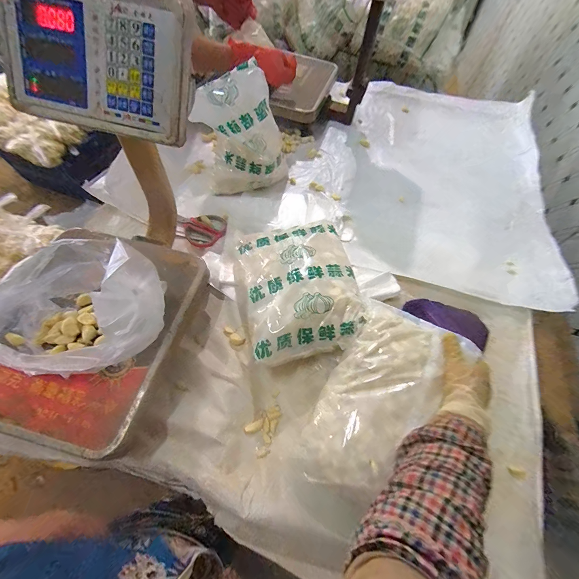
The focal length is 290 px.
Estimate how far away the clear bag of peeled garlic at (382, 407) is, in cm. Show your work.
Opposite edges: (419, 318), (333, 485)
Real size: about 28.8 cm
Size in the image = sqrt((419 - 333)^2 + (485 - 318)^2) = 188 px
Depth = focal length * real size / size in the image = 290 * 28.8 / 188 = 44.4 cm
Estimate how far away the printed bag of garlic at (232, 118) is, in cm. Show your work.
Opposite edges: (223, 75), (258, 189)
Real size: about 27.1 cm
Size in the image = sqrt((258 - 223)^2 + (189 - 75)^2) = 119 px
Depth = focal length * real size / size in the image = 290 * 27.1 / 119 = 66.0 cm
